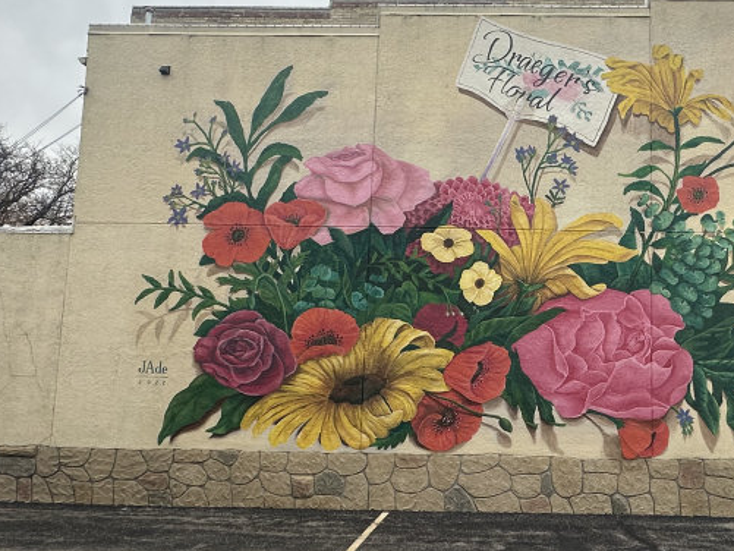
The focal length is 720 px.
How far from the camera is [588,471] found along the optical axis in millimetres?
9453

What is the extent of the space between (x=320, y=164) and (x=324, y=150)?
0.79ft

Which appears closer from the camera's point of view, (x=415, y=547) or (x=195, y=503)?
(x=415, y=547)

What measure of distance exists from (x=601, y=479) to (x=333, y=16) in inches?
574

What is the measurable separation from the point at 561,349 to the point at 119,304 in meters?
6.44

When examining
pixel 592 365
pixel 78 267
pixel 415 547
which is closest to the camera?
pixel 415 547

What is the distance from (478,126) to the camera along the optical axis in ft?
34.1

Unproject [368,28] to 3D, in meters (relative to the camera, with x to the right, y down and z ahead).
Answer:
(0.08, -3.72, 11.05)

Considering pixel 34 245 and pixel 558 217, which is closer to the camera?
pixel 558 217

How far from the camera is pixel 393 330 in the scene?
1025cm

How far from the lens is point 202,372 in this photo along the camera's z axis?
35.5ft

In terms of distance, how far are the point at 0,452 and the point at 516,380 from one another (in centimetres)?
750

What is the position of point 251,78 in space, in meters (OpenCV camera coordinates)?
(-1.66, -2.97, 11.34)

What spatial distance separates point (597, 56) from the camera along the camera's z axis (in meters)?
10.2

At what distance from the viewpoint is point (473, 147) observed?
1037 cm

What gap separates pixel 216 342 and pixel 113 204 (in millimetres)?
2654

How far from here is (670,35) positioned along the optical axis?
1001 cm

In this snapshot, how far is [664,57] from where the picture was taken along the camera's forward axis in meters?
9.96

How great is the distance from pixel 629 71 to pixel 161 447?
28.2ft

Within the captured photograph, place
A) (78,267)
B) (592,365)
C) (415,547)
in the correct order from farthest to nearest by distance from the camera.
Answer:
(78,267), (592,365), (415,547)

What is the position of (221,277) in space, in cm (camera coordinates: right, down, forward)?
(-201, 3, 1089)

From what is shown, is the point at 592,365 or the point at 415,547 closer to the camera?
the point at 415,547

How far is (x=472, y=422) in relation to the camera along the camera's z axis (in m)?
9.84
